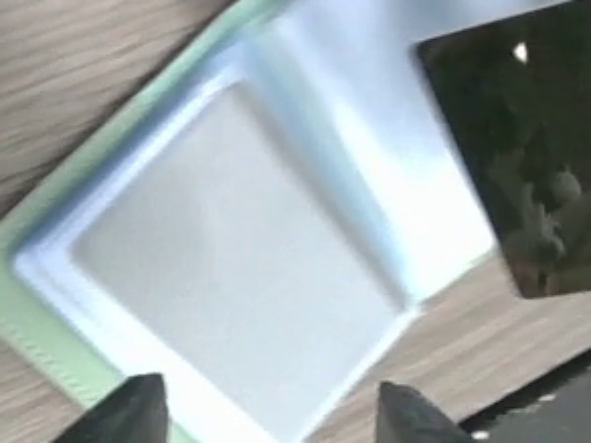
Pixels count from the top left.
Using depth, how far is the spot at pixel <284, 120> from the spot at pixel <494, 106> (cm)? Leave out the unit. 5.5
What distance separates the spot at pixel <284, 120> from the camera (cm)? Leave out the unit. 20.4
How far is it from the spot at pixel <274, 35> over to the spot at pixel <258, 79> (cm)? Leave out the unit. 1.0
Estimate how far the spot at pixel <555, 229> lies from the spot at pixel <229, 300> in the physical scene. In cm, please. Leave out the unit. 7.6
